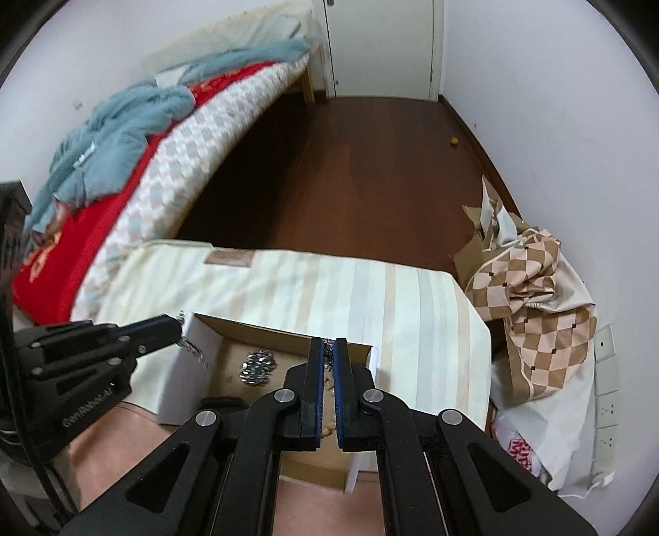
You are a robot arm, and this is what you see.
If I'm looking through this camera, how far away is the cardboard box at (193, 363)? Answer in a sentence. In camera coordinates, the cardboard box at (193, 363) has a depth of 22.4 centimetres.
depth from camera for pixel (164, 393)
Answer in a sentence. As far as I can tell, pixel (164, 393) is 18.2 centimetres from the camera.
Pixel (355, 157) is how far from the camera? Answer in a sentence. As far as I can tell, pixel (355, 157) is 118.3 centimetres from the camera.
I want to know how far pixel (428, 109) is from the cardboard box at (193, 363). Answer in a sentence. The 3D distance between pixel (428, 109) and the cardboard box at (193, 363) comes to 210.2 centimetres.
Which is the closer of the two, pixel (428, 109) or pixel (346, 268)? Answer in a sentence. In the comparison between pixel (428, 109) and pixel (346, 268), the closer to the camera is pixel (346, 268).
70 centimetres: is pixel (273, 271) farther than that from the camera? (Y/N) N
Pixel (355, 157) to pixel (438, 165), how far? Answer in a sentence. A string stretched from pixel (355, 157) to pixel (438, 165) would measure 43.2 centimetres.
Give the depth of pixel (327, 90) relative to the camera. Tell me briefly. Pixel (327, 90) is at a depth of 167.3 centimetres.
